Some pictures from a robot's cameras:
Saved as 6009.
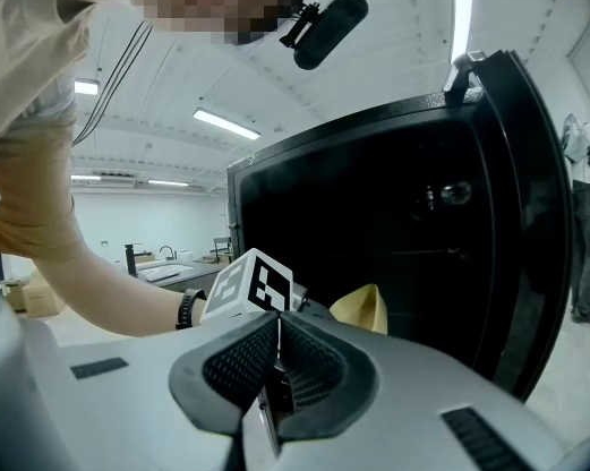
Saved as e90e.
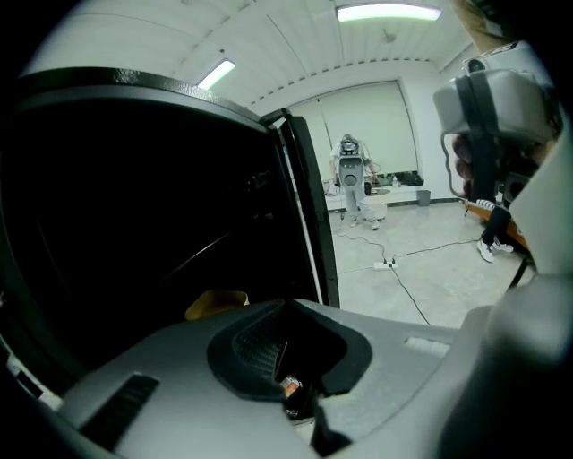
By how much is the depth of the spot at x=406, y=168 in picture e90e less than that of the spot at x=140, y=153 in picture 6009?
0.4 m

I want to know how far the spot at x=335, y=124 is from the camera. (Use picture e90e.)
2.3 m

